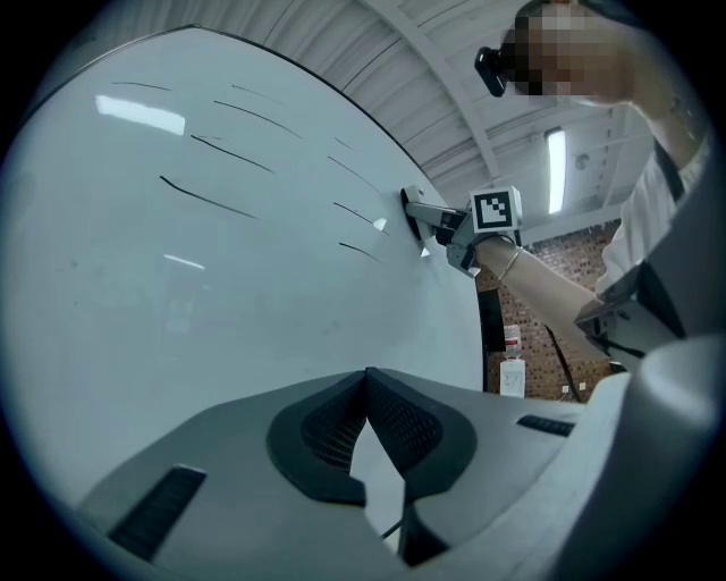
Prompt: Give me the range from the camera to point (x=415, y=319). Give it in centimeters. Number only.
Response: 25.5

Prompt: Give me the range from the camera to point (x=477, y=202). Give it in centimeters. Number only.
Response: 21.2

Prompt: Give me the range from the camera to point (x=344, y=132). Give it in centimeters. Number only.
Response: 23.4

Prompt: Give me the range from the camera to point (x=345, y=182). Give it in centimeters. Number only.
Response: 20.7

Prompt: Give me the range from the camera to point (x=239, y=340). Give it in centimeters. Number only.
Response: 9.8

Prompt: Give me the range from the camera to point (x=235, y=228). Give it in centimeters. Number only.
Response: 10.8

